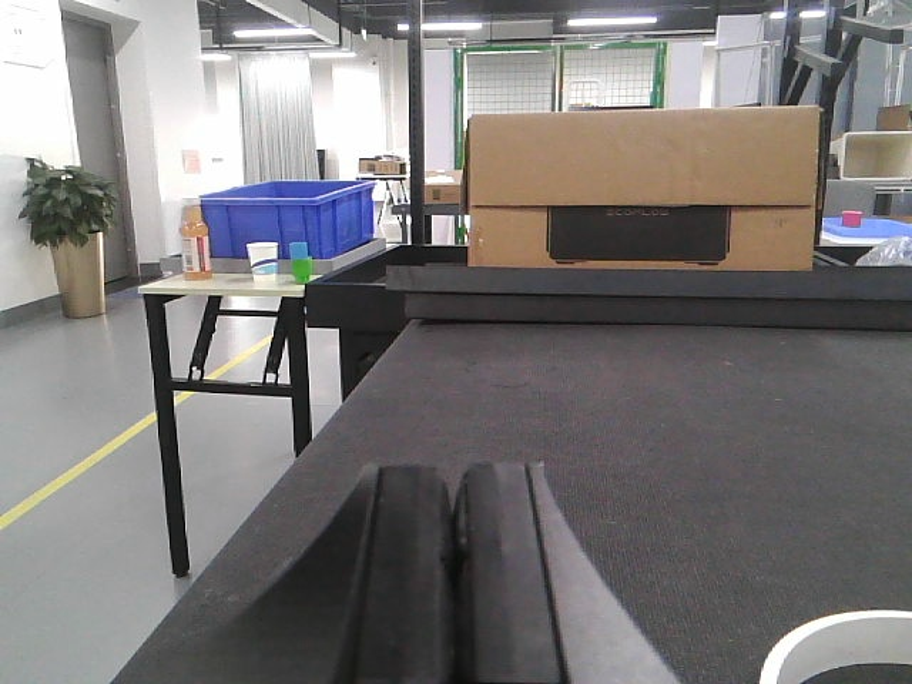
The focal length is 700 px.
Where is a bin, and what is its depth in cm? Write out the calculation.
Pixel: (287, 217)
Edges: (205, 219), (374, 219)
Size in the image = 374 - 205 = 169 px
Actual size: about 46.8 cm
Depth = focal length * actual size / size in the image = 700 * 46.8 / 169 = 193.8 cm
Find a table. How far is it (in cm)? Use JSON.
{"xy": [215, 285], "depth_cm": 175.4}
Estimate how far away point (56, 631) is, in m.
1.689
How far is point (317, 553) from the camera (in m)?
0.086
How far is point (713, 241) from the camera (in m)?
1.039
